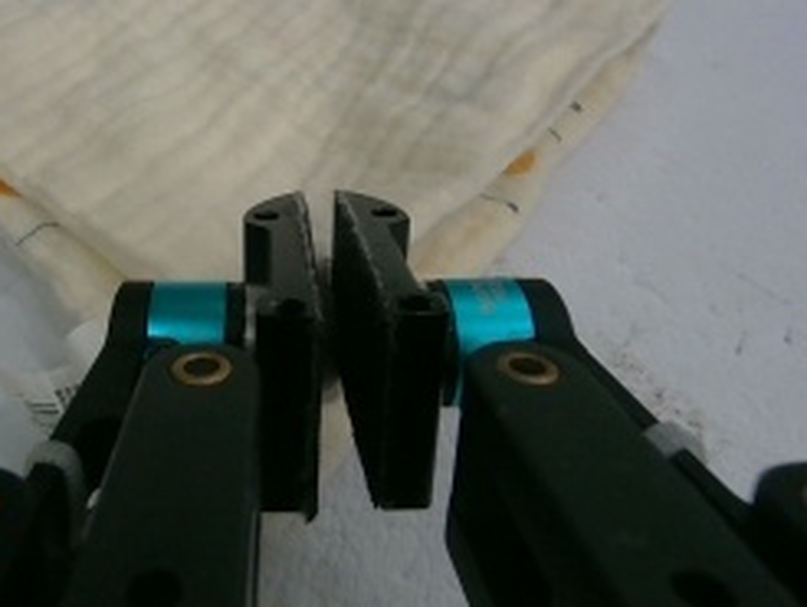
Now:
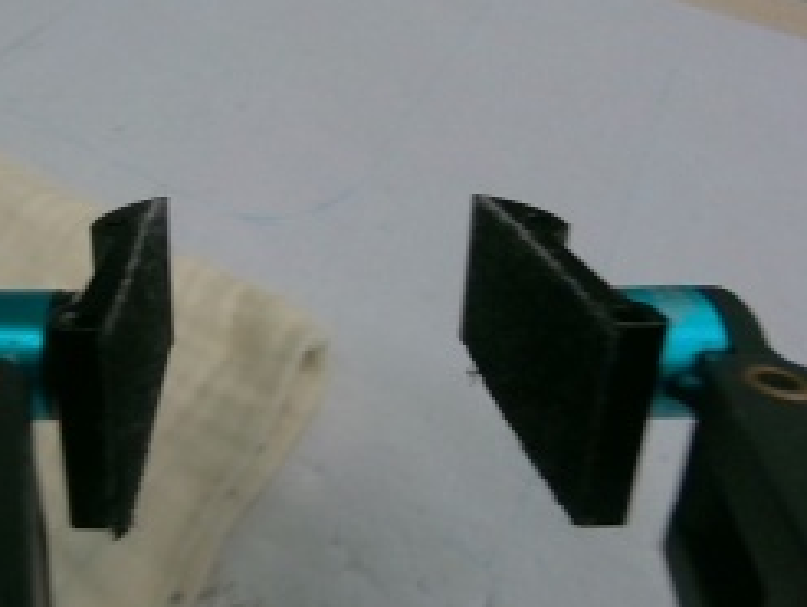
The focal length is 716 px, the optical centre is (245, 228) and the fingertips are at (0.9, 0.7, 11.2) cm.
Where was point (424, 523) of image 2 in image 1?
[717, 258]
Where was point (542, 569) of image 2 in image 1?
out of view
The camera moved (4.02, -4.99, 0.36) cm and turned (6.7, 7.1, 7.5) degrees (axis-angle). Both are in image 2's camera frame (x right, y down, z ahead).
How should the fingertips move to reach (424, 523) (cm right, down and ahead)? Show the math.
Same point in image 1: (717, 258)
Lens distortion: small
With the camera's turn undone = (717, 258) rotated by (-6.7, -7.1, -7.5) degrees = (607, 285)
Parallax in y = 285 - 523 = -238 px
Pixels from centre = 285 - 228 = 57 px
Depth = (focal length · move down - pixels from centre · move ahead) / parallax = (716 · (-4.99) - 57 · 0.36) / (-238) = (-3572.84 - 20.52) / (-238) = -3593.36 / (-238) = 15.1 cm
Right of the camera = (x - centre x) · depth / focal length = (424 - 245) · 15.1 / 716 = 3.8 cm
Down from the camera = (y - centre y) · depth / focal length = (523 - 228) · 15.1 / 716 = 6.2 cm
From the fingertips = (right, down, depth) - fingertips = (3.8, 6.2, 15.1) - (0.9, 0.7, 11.2) = (2.9, 5.5, 3.9) cm
Between the fingers? no
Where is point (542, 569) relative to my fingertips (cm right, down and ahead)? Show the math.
Same point in image 1: out of view, so can't triangulate
Estimated depth ≈ 14.3 cm
Right of the camera = (x - centre x) · depth / focal length = (542 - 245) · 14.3 / 716 = 5.9 cm
Down from the camera = (y - centre y) · depth / focal length = (569 - 228) · 14.3 / 716 = 6.8 cm
From the fingertips = (right, down, depth) - fingertips = (5.9, 6.8, 14.3) - (0.9, 0.7, 11.2) = (5.0, 6.1, 3.1) cm
Between the fingers? no
